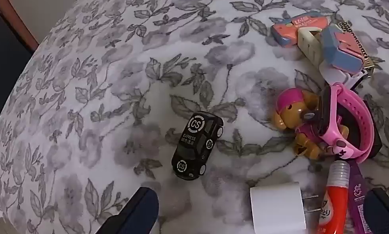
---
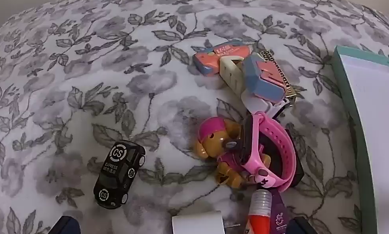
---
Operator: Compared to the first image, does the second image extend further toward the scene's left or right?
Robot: right
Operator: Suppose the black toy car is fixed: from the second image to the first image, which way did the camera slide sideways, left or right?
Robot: left
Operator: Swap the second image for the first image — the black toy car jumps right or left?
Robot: right
